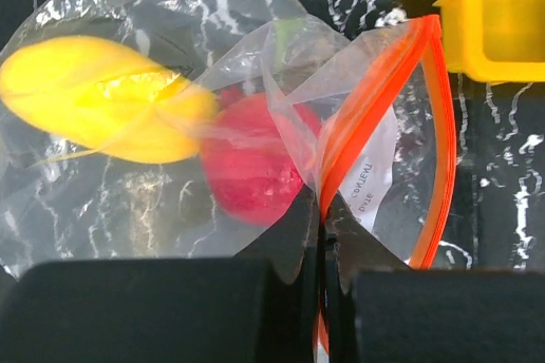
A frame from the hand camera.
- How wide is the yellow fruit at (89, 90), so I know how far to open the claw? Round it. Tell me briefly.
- The true width of the yellow fruit at (89, 90) is 7 cm.
